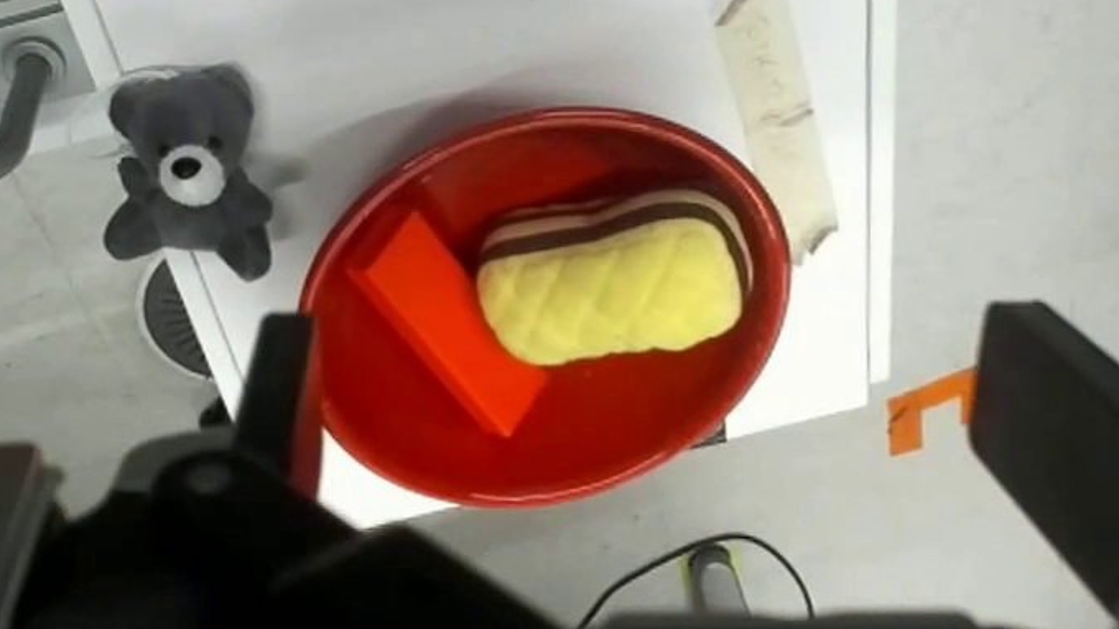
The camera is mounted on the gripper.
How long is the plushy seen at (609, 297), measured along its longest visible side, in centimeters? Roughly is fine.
9 centimeters

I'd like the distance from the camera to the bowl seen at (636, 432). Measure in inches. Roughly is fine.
17 inches

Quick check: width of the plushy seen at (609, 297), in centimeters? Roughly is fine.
5 centimeters

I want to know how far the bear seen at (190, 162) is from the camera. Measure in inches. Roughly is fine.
14 inches

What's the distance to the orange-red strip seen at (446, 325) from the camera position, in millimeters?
409 millimeters

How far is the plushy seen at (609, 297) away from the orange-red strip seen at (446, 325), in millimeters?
60 millimeters

